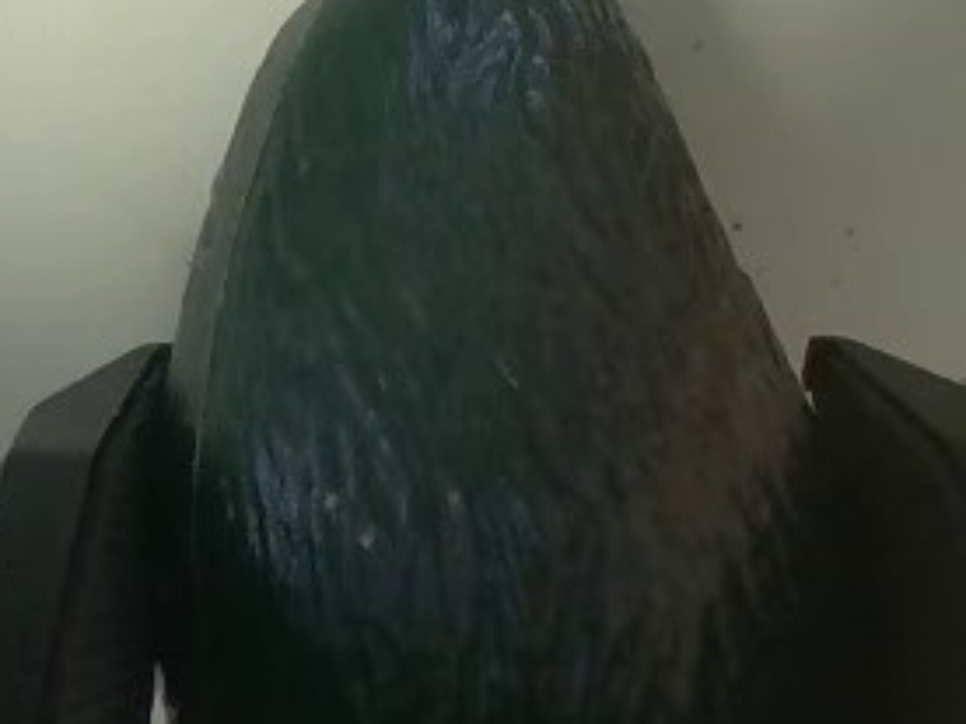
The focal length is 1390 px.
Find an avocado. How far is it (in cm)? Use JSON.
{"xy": [519, 631], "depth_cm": 9.1}
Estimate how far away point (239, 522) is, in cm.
9.6
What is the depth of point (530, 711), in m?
0.091
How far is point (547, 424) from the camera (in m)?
0.092
